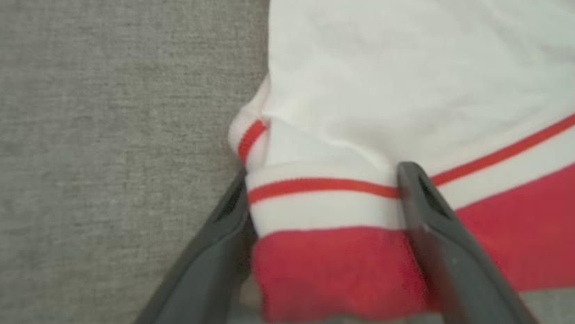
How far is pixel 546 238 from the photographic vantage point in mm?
93

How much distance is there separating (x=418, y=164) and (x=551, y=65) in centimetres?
7.3

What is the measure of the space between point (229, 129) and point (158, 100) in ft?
0.074

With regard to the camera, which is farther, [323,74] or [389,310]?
[323,74]

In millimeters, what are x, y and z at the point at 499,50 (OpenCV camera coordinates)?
(78, -41, 113)

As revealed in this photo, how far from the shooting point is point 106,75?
0.341ft

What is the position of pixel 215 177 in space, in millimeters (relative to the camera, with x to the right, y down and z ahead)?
(-19, 4, 96)

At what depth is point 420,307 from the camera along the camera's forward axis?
84 millimetres

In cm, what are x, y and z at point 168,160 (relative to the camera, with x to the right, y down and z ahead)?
(-3.1, 0.0, 9.6)

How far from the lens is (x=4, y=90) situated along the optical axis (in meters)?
0.101

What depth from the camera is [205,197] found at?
94 millimetres

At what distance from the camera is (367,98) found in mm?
104

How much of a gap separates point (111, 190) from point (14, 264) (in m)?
0.026

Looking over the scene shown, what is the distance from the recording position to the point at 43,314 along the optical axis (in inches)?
3.30

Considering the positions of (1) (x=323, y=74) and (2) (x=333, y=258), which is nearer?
(2) (x=333, y=258)

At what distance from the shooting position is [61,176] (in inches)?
3.69

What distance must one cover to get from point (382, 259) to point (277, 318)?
2.8 centimetres

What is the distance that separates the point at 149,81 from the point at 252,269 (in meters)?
0.062

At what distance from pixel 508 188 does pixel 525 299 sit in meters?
0.033

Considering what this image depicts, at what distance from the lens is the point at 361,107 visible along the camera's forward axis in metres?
0.103

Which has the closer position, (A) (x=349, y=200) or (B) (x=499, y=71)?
(A) (x=349, y=200)
